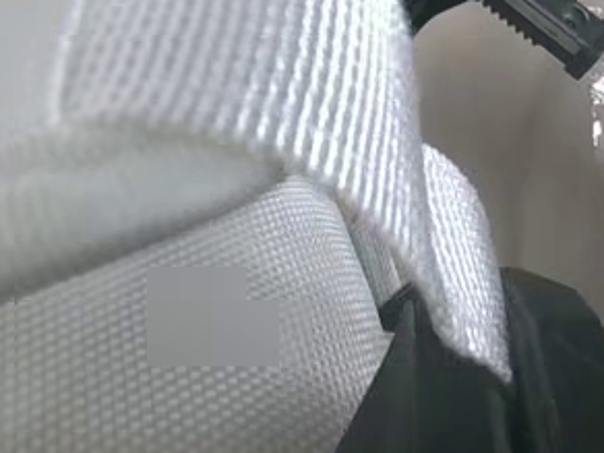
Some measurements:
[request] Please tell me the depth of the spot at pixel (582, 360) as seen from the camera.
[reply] 6.6 cm
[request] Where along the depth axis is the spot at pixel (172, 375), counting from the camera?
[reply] 9.0 cm
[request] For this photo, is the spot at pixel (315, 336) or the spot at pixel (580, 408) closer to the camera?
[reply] The spot at pixel (580, 408)
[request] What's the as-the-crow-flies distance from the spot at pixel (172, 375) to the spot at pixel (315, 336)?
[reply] 1.9 cm
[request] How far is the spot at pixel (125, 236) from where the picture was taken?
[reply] 6.5 cm
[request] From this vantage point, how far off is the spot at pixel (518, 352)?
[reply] 6.9 cm
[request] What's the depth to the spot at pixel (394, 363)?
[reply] 6.8 cm
